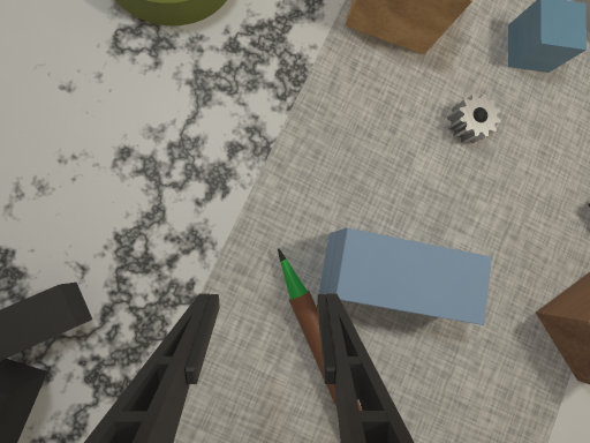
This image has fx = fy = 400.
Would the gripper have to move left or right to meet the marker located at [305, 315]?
right

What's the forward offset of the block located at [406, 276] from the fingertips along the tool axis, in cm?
around 10.2 centimetres

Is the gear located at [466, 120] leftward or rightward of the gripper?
right

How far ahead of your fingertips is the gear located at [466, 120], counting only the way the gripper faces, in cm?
around 18.1 centimetres

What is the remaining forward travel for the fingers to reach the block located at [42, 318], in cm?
around 8.8 centimetres

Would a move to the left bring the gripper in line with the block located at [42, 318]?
yes

